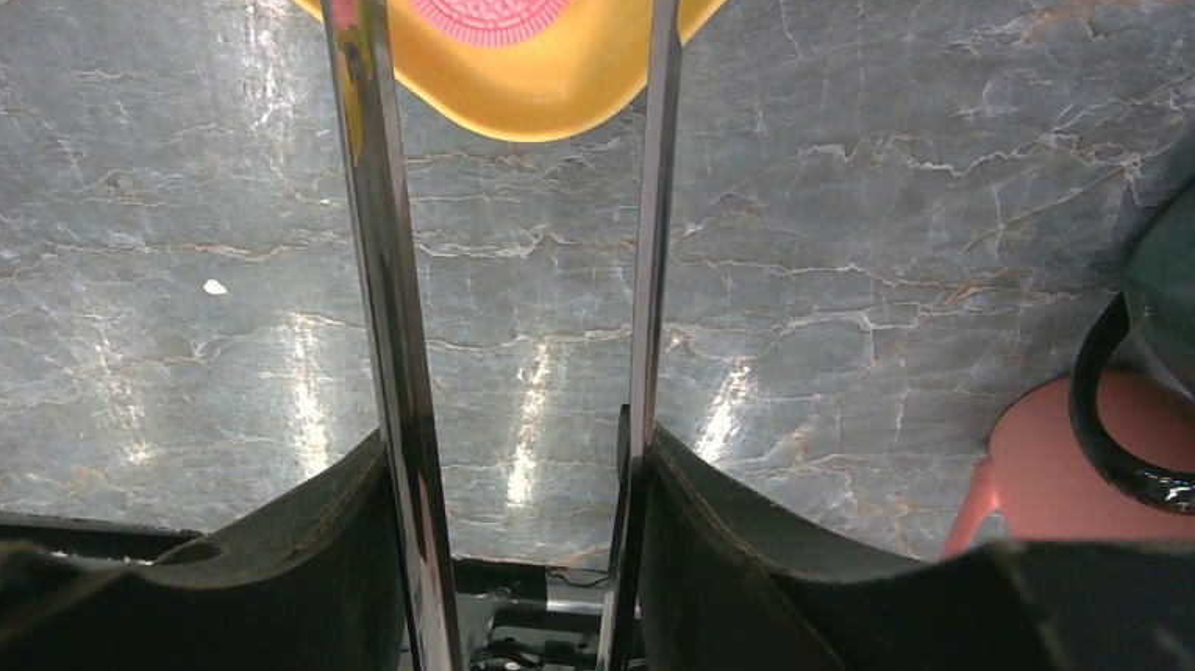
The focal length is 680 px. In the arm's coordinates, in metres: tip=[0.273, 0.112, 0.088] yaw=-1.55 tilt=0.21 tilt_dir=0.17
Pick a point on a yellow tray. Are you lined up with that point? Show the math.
Yellow tray: pixel (535, 91)
Where the gripper would land: (530, 242)
Offset right in the image ≈ 0.002 m
Offset up in the image ≈ 0.049 m
Image right, in the arm's axes = (cos(yaw), sin(yaw)) = (cos(-1.55), sin(-1.55)) = (0.021, -1.000)
Image up, in the arm's axes = (-sin(yaw), cos(yaw)) = (1.000, 0.021)
Move = offset right × image right + offset up × image up = 0.002 × (0.021, -1.000) + 0.049 × (1.000, 0.021) = (0.049, -0.001) m
Goal = tip + move = (0.273, 0.112) + (0.049, -0.001) = (0.322, 0.111) m
Distance to move = √(0.049² + (-0.001)²) = 0.049 m
Lined up (within 0.02 m)? 0.049 ≥ 0.02, so no
